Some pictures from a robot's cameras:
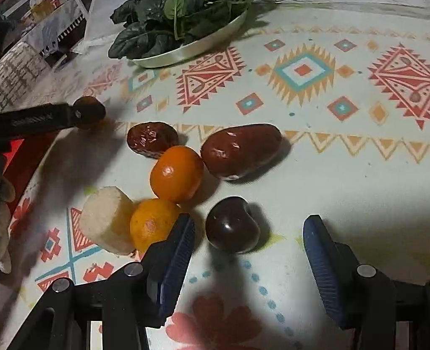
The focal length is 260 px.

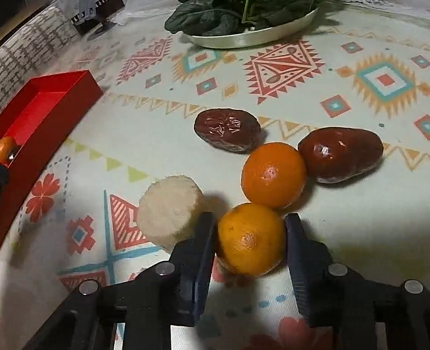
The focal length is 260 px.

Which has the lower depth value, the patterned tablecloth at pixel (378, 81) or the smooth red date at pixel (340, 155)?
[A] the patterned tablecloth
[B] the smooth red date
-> [B]
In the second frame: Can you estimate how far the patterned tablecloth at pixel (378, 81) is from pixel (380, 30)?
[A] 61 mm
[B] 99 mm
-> [B]
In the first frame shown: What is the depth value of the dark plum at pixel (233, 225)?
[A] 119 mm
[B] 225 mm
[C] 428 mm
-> [A]
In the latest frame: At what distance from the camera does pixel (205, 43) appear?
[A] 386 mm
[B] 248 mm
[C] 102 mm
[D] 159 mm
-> [B]
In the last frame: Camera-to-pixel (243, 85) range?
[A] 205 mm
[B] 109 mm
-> [A]
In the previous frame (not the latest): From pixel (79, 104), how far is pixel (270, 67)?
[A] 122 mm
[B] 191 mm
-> [B]
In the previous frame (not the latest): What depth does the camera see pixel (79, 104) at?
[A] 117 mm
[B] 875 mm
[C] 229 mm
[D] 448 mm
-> [C]
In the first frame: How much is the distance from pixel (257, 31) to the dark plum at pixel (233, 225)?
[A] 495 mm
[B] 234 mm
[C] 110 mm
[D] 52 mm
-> [B]
